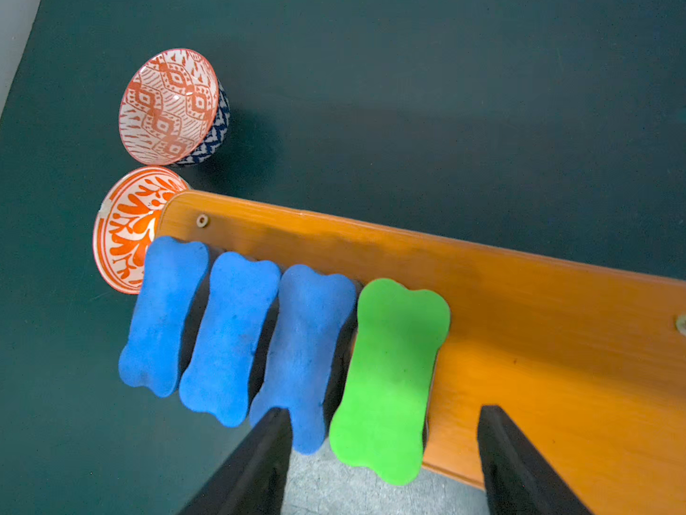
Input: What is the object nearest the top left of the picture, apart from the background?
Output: It is a bowl with an orange-red and white pattern inside and a dark blue and white pattern outside.
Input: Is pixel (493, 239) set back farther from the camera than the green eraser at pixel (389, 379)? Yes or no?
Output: Yes.
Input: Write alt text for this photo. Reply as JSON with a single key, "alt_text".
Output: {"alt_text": "A gripper's two dark fingers reach toward a row of three blue and one green bone-shaped erasers on an orange wooden ledge, with two patterned bowls nearby."}
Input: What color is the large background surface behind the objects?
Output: The large background surface is a dark green.
